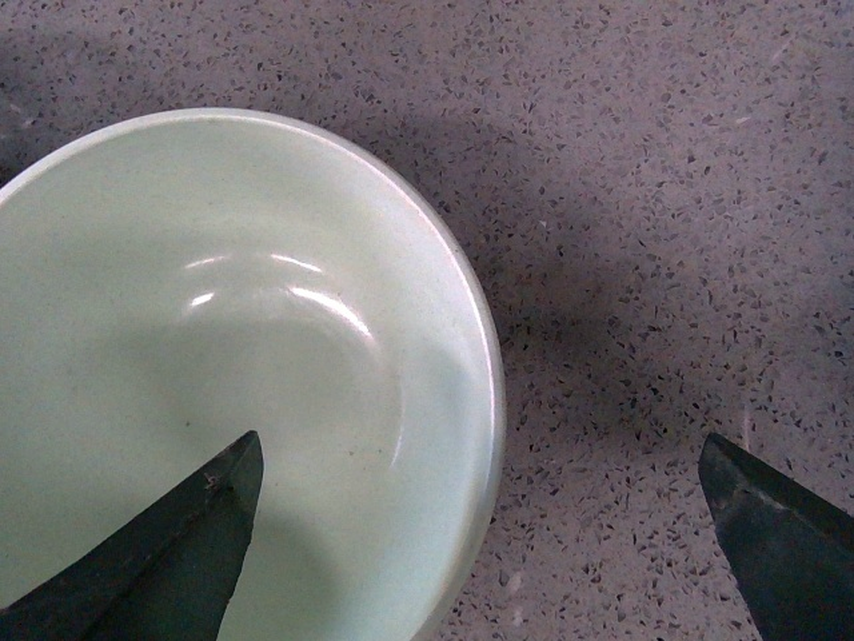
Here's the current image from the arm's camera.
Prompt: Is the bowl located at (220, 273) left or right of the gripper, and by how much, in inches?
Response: 2.6 left

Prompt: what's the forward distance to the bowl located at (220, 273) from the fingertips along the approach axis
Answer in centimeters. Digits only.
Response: 6.3

